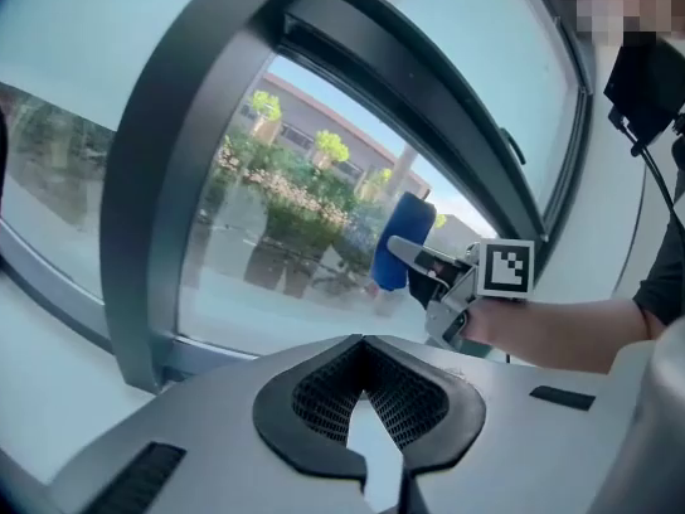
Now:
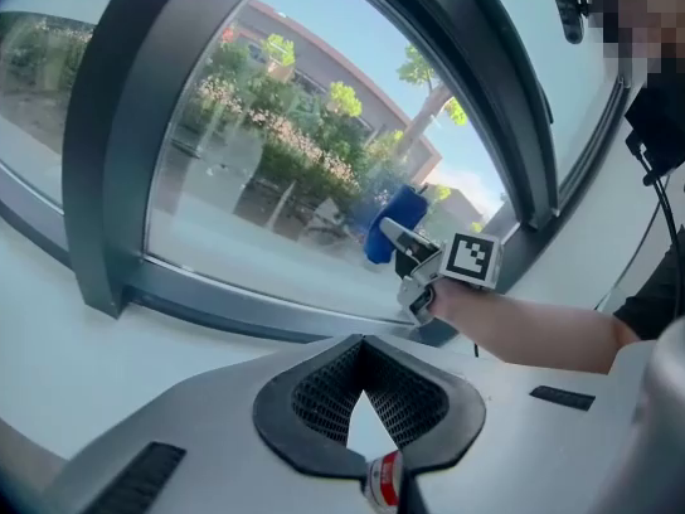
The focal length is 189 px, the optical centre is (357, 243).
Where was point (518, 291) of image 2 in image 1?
hidden
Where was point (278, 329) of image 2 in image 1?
hidden
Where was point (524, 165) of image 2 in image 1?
[506, 212]
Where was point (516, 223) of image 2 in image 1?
hidden
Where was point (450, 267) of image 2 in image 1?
moved
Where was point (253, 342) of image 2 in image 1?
hidden
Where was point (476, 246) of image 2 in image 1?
moved
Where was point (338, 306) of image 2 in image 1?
hidden
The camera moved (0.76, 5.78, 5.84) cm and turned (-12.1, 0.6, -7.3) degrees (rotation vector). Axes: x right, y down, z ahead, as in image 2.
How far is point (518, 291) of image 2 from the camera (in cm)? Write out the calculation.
Same point in image 1: hidden, so can't triangulate
Depth by eye ≈ 52.6 cm
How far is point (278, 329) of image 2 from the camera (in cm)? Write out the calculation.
Same point in image 1: hidden, so can't triangulate
Depth by eye ≈ 37.4 cm
